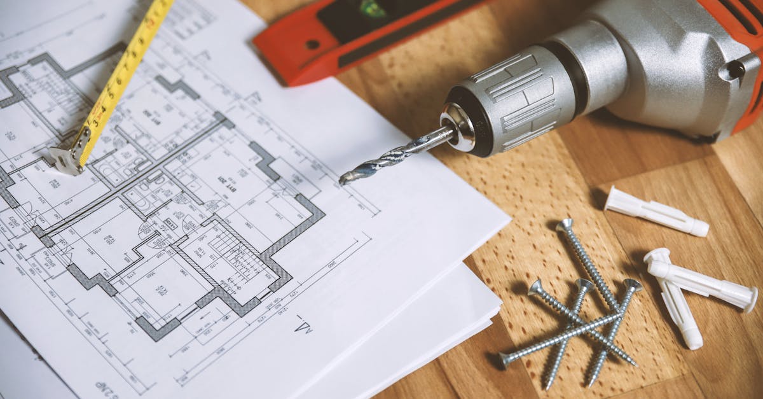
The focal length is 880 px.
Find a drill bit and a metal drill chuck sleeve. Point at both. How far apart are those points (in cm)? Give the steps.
Drill bit: at (400, 154), depth ≈ 33.9 cm
Metal drill chuck sleeve: at (512, 102), depth ≈ 33.1 cm
Offset across the image ≈ 4.6 cm
Depth offset = 33.9 - 33.1 = 0.8 cm
Total distance = sqrt(offset across the image^2 + depth offset^2) = sqrt(4.6^2 + 0.8^2) = 4.7 cm
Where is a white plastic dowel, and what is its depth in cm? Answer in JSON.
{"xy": [699, 281], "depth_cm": 34.0}
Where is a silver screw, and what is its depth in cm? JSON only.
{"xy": [559, 338], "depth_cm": 32.9}
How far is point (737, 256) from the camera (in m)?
0.356
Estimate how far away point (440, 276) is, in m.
0.339
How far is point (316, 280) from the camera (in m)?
0.336
